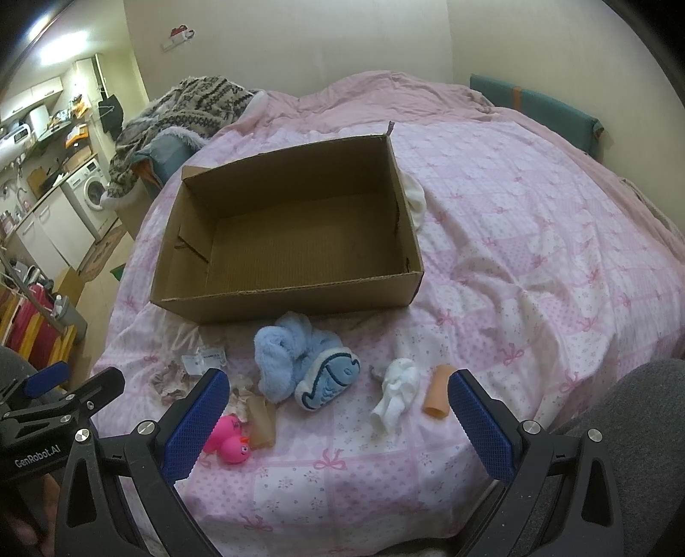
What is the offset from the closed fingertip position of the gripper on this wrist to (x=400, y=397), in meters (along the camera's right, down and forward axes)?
(0.045, 0.041, 0.062)

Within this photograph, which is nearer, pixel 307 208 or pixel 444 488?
pixel 444 488

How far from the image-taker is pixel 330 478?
0.17 metres

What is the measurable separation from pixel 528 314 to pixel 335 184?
295 mm

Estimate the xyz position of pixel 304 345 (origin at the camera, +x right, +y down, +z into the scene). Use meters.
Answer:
(-0.033, 0.045, 0.238)

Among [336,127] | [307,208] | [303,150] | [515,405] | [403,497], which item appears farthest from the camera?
[336,127]

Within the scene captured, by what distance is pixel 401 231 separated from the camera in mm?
274

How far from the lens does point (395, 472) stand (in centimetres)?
16.6

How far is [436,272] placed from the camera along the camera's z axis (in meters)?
0.33

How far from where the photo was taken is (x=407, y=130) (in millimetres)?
729

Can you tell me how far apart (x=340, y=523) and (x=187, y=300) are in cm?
25.0

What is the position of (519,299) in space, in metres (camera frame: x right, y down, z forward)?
(0.199, 0.003, 0.244)

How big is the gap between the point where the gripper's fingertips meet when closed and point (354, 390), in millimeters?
118

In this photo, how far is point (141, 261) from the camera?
0.40m

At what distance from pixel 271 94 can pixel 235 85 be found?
0.39m

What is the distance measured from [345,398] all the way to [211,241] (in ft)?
1.02

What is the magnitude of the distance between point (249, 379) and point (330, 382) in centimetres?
10.1

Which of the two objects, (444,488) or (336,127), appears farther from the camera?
(336,127)

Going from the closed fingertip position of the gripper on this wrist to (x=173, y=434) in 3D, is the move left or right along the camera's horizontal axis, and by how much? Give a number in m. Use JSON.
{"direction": "left", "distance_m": 0.053}

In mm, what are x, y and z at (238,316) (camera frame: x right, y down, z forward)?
(-119, 23, 293)

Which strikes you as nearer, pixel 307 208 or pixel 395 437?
pixel 395 437

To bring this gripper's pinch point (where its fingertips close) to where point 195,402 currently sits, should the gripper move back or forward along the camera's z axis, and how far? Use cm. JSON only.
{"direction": "back", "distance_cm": 5.0}

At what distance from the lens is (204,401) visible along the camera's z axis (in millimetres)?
84

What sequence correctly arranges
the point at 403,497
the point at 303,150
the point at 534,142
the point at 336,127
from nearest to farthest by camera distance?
the point at 403,497, the point at 303,150, the point at 534,142, the point at 336,127

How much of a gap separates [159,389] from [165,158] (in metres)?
0.60

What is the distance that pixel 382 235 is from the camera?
0.34 m

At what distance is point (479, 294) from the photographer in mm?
287
